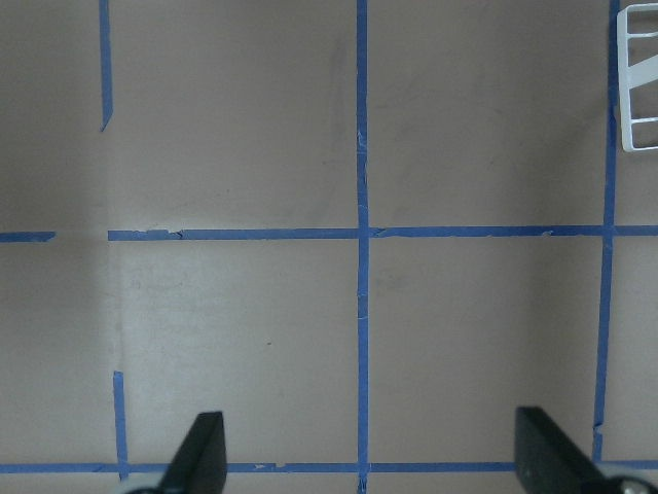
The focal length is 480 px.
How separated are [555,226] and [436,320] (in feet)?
0.483

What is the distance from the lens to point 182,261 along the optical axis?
472 mm

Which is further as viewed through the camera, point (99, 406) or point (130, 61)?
point (99, 406)

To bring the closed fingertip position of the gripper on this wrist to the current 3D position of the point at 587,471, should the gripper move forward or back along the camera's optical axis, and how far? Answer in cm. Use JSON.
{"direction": "back", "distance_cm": 5.0}

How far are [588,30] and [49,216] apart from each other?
0.548 meters

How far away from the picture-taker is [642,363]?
476 mm

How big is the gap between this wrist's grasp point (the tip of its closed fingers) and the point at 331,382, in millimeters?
330

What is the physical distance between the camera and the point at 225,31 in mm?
452

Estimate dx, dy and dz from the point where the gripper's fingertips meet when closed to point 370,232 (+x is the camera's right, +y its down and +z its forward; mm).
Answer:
(27, -72, 307)

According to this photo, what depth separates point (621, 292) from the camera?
1.543 feet

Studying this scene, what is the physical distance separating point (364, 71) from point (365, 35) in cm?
3.3

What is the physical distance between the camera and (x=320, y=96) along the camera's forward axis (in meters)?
0.456

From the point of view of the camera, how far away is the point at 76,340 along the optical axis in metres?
0.480

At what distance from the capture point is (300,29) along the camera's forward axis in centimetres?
45.1

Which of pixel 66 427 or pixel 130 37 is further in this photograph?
pixel 66 427

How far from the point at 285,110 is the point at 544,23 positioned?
10.14 inches

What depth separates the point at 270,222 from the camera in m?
0.467

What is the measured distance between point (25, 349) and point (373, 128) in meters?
0.412

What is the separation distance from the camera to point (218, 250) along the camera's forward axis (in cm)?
47.0

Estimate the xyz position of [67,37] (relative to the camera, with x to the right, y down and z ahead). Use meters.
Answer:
(-0.251, -0.200, 0.453)

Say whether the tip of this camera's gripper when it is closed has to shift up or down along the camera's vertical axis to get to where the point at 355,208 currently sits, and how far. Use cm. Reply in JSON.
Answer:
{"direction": "up", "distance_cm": 9.5}

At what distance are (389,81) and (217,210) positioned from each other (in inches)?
8.11

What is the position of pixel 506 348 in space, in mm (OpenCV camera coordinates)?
(174, 101, 476)

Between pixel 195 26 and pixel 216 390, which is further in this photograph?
pixel 216 390

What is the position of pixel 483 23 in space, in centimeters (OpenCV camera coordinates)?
(14.3, -21.0, 44.9)
